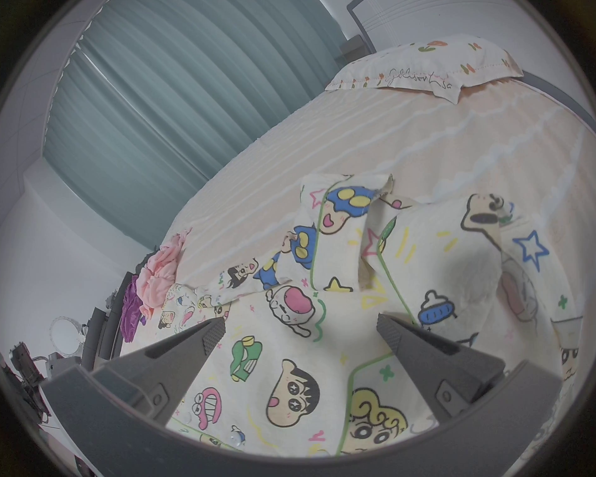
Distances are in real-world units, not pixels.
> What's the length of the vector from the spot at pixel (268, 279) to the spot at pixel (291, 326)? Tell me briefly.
Somewhere around 2.0 inches.
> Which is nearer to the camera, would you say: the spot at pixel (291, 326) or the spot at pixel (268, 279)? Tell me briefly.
Pretty sure it's the spot at pixel (291, 326).
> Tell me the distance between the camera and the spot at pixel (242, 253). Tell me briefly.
About 9.1 inches from the camera.
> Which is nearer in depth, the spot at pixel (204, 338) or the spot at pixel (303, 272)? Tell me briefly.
That would be the spot at pixel (204, 338).
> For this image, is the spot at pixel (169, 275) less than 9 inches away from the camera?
No
